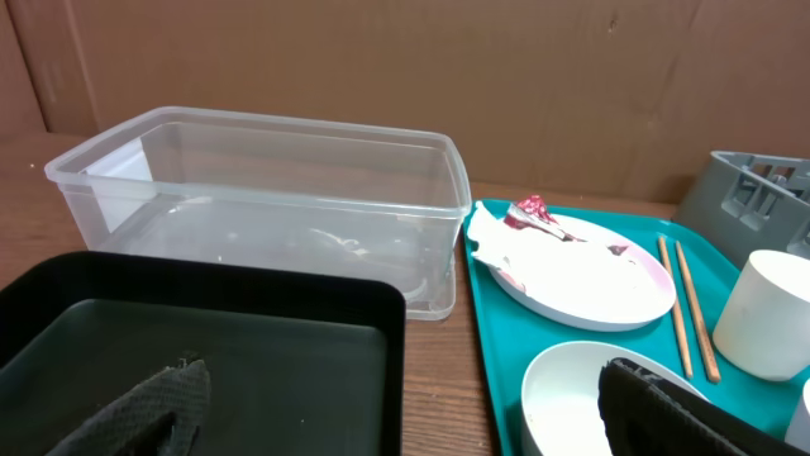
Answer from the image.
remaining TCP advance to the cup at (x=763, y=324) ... 18 centimeters
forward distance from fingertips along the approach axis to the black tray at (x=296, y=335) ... 18 centimeters
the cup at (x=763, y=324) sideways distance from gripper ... 27 centimeters right
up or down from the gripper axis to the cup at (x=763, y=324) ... down
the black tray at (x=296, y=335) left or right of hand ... left
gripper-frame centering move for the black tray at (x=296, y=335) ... 8 centimeters left, 14 centimeters down
